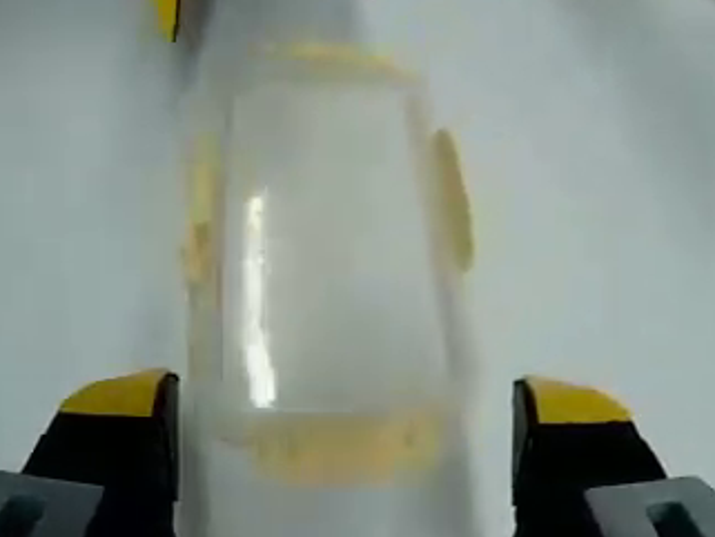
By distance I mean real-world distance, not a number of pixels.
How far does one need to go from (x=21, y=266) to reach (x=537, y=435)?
19.6 centimetres

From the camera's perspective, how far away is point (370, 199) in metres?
0.207

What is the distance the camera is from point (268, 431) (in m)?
0.166

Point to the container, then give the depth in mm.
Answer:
(324, 268), 192 mm

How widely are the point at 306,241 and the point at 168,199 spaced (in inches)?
2.45

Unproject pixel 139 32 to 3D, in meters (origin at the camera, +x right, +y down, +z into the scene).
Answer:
(-0.122, -0.127, 0.218)

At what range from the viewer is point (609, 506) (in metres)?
0.060

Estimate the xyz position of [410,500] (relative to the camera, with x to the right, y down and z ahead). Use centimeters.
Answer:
(2.1, 9.0, 16.5)

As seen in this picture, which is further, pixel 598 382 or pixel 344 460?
pixel 598 382

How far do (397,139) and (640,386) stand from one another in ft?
0.569

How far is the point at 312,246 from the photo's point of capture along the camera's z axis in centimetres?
19.5

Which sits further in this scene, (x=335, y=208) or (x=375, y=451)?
(x=335, y=208)

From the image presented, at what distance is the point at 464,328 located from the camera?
0.635ft

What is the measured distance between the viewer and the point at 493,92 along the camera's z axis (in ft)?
0.809

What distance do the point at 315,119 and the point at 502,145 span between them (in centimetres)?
9.8

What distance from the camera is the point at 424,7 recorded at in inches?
10.43

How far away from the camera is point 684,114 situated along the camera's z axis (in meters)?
0.283

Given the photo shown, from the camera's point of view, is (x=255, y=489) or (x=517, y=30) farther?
(x=517, y=30)
